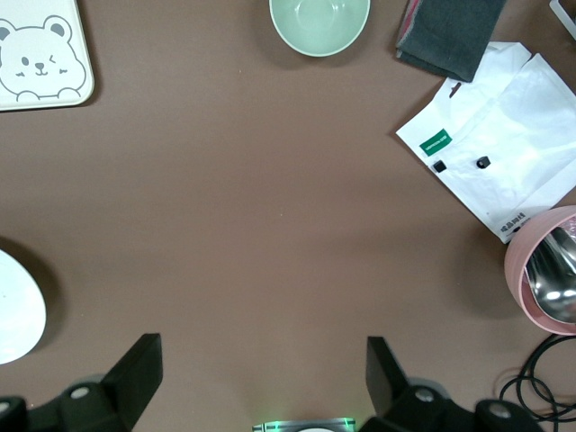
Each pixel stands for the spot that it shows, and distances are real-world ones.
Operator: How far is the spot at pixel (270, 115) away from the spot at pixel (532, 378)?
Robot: 26.3 in
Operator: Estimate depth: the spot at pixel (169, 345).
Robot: 23.6 in
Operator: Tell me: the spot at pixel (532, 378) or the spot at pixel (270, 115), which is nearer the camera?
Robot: the spot at pixel (270, 115)
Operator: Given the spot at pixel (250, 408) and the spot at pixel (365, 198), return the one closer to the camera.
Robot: the spot at pixel (365, 198)
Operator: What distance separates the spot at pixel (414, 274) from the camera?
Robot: 22.7 in
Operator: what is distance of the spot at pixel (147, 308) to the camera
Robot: 22.7 in
